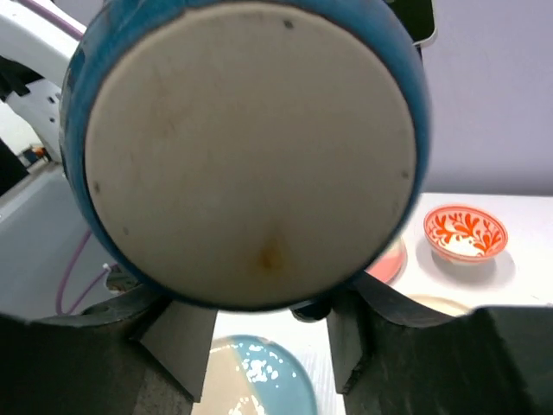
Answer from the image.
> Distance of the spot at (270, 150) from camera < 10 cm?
Yes.
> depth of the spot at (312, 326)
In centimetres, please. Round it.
48 cm.
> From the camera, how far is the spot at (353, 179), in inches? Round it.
3 in.
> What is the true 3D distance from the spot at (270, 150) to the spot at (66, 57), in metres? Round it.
0.32 m.
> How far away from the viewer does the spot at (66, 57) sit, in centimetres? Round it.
30 cm.
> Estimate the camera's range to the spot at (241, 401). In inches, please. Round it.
16 in.
